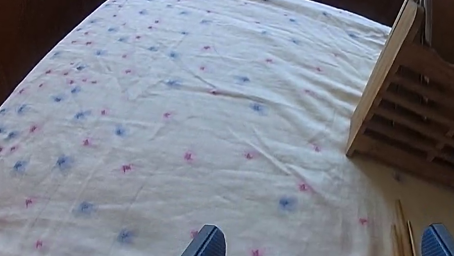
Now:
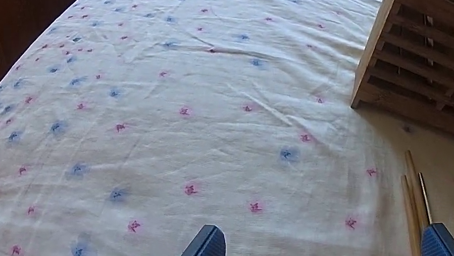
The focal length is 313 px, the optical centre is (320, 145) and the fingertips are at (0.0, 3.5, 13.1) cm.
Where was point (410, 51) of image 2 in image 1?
[405, 107]
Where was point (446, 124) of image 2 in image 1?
[435, 173]
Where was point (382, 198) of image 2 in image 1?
[372, 246]
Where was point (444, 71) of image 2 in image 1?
[437, 126]
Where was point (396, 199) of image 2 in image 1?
[385, 247]
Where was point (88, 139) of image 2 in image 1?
[95, 178]
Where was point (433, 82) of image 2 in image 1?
[425, 136]
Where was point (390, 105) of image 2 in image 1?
[383, 155]
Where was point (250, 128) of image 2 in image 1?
[251, 176]
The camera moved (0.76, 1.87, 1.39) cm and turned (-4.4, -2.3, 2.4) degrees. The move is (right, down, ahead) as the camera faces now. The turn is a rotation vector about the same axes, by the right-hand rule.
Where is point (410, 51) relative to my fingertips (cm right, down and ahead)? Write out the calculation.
Same point in image 1: (405, 107)
Lens distortion: too large to triangulate
Estimated depth ≈ 21.2 cm
Right of the camera ≈ 6.5 cm
Down from the camera ≈ -6.8 cm
Offset = (right, down, depth) - fingertips = (6.5, -6.8, 21.2) - (0.0, 3.5, 13.1) = (6.5, -10.3, 8.1) cm
Between the fingers? no
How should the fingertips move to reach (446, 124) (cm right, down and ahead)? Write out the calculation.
Same point in image 1: (435, 173)
Lens distortion: too large to triangulate
Estimated depth ≈ 25.5 cm
Right of the camera ≈ 10.9 cm
Down from the camera ≈ -1.8 cm
Offset = (right, down, depth) - fingertips = (10.9, -1.8, 25.5) - (0.0, 3.5, 13.1) = (10.9, -5.3, 12.4) cm
Between the fingers? no
